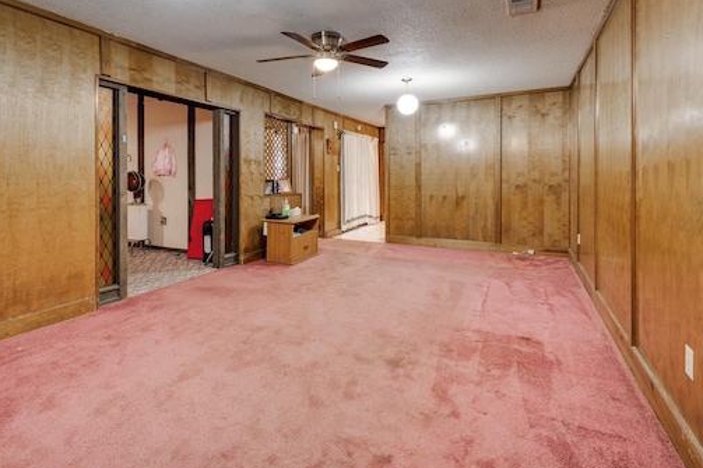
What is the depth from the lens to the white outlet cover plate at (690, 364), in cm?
152.1
